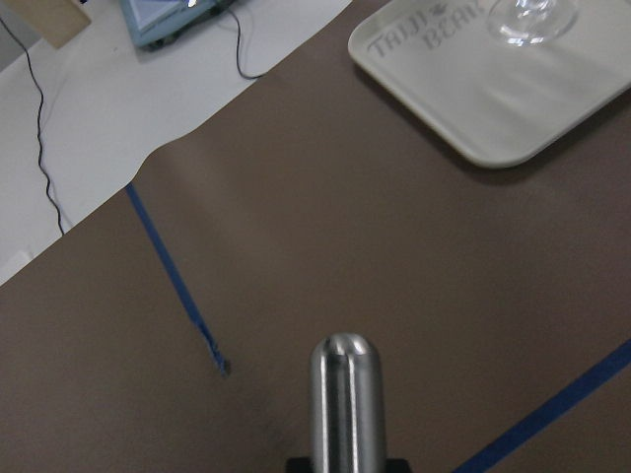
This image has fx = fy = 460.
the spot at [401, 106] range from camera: 16 inches
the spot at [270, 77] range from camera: 19 inches
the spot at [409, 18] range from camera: 17 inches
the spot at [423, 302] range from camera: 13 inches
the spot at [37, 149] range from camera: 31 inches
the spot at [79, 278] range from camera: 18 inches
